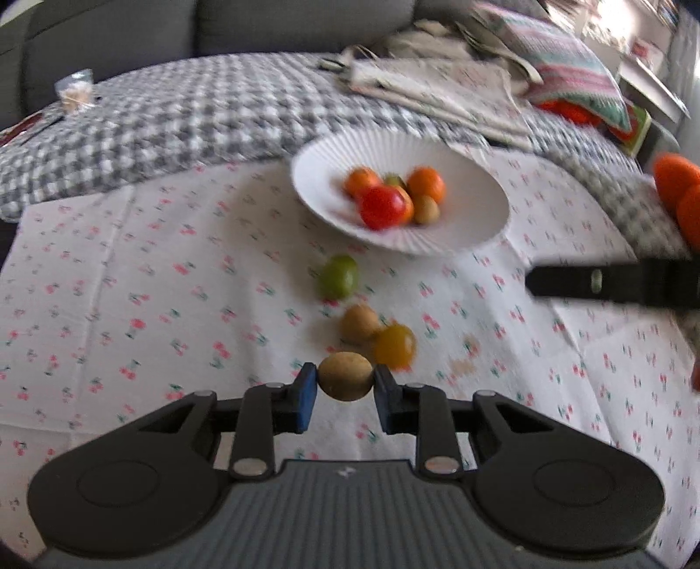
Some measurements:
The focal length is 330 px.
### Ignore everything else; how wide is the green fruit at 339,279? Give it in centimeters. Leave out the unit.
3.0

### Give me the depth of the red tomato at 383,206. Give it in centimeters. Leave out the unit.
24.5

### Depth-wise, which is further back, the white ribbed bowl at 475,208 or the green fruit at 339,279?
white ribbed bowl

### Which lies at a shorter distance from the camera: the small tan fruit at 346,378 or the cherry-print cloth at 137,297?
small tan fruit

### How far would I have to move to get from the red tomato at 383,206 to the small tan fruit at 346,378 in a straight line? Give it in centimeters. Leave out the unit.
15.3

